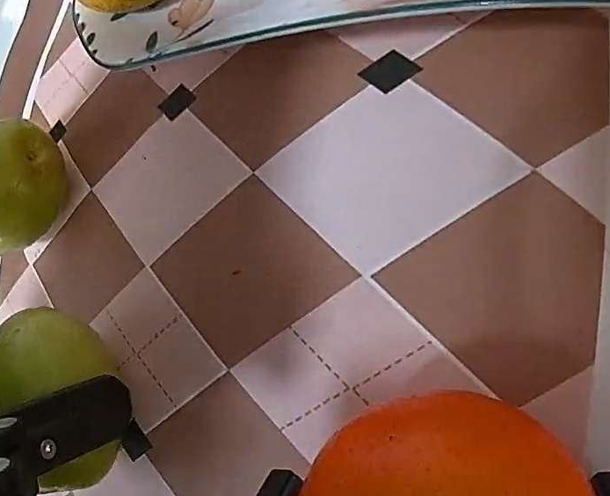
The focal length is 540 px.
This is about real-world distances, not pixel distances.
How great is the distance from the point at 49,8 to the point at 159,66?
0.468 ft

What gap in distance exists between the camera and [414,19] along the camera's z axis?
0.15 metres

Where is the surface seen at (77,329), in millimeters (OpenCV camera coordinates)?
(-72, 22, 159)

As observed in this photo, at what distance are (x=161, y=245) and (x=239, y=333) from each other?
0.05m

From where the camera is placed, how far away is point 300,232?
0.15m

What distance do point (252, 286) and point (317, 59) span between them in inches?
2.85

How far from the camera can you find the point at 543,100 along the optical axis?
0.417 ft

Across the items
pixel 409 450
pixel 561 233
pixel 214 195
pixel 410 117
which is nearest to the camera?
pixel 409 450

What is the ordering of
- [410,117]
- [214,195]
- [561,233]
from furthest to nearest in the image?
[214,195]
[410,117]
[561,233]

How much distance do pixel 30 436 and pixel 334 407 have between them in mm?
80

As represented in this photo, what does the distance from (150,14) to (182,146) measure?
2.40 inches

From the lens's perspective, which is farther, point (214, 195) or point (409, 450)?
point (214, 195)

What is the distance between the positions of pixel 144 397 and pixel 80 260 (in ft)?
0.21

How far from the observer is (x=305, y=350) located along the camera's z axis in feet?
0.48

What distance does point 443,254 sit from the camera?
133mm

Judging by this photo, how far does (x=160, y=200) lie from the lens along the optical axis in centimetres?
18.8

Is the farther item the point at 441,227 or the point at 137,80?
the point at 137,80

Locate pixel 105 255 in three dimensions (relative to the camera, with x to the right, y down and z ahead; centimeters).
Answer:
(-7.7, 0.0, 19.9)

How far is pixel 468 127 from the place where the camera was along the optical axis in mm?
136

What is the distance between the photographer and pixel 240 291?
162 millimetres

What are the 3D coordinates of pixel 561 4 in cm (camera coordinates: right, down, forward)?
(5.1, -5.6, 10.1)

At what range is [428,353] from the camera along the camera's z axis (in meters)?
0.13
